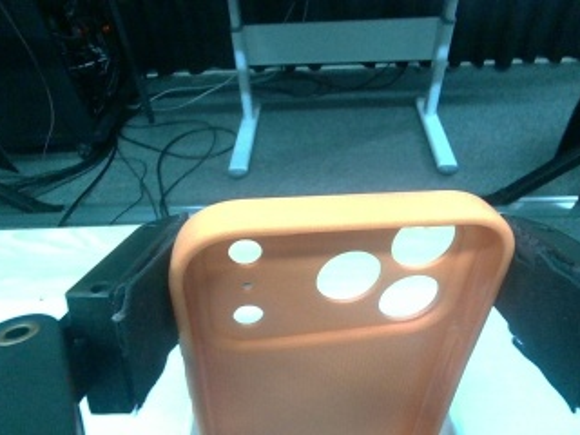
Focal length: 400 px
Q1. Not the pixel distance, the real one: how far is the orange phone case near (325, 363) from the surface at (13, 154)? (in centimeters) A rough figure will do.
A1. 173

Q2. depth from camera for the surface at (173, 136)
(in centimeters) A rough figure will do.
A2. 164

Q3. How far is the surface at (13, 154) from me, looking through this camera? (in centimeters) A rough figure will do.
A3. 147

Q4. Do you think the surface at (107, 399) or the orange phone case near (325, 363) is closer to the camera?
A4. surface at (107, 399)

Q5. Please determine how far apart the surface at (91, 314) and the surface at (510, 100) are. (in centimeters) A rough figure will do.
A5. 200

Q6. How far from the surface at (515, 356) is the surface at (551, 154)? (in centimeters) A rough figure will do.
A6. 148

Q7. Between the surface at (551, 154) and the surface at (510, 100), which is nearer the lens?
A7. surface at (551, 154)

